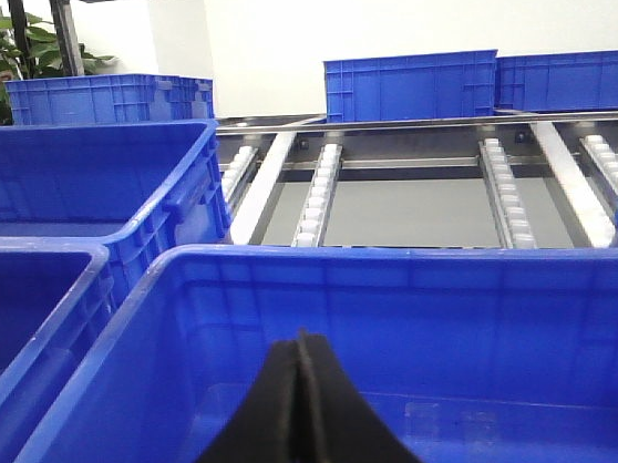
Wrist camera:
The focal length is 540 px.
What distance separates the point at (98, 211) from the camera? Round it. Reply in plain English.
It's about 85 centimetres away.
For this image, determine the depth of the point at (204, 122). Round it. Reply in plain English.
74 centimetres.
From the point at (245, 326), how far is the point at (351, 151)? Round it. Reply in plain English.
My estimate is 62 centimetres.
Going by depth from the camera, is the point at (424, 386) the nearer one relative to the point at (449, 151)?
Yep.
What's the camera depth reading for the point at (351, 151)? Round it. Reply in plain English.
Maybe 105 centimetres.
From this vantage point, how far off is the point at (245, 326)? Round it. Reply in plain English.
Depth: 49 centimetres.
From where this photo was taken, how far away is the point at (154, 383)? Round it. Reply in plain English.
43 centimetres from the camera.
